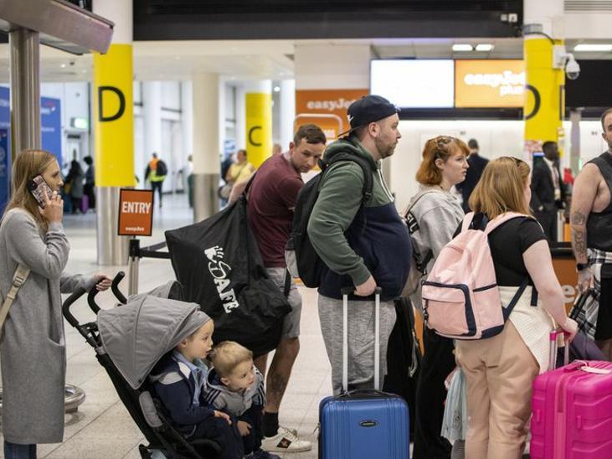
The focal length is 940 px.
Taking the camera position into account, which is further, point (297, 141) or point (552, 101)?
point (552, 101)

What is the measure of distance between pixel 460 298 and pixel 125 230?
101 inches

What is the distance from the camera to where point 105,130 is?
497 inches

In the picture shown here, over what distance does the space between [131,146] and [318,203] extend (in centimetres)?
962

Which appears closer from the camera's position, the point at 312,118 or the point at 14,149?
the point at 14,149

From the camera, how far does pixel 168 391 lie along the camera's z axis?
11.0 feet

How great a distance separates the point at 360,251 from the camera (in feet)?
11.8

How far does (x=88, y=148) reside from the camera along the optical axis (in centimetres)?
3115

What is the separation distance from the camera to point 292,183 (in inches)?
175

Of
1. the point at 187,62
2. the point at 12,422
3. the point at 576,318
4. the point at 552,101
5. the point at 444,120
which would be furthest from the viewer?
the point at 187,62

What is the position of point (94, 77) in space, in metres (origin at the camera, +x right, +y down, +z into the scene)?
(-2.78, -2.00, 12.68)

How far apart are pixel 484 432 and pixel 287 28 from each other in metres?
9.27

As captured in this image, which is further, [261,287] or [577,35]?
[577,35]

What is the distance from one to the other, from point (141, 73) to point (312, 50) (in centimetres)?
699

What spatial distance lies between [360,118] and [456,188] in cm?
798

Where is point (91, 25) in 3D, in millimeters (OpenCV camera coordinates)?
(-1246, -1190, 5628)

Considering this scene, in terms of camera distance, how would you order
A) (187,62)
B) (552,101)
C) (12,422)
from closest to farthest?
(12,422) < (552,101) < (187,62)

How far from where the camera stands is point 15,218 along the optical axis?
144 inches

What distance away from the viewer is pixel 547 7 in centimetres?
1134

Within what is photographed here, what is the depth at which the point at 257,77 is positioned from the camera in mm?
19861

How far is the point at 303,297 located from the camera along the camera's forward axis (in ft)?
32.7

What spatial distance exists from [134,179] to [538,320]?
10.5 metres

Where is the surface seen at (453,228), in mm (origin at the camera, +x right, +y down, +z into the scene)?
(652, -6, 4145)
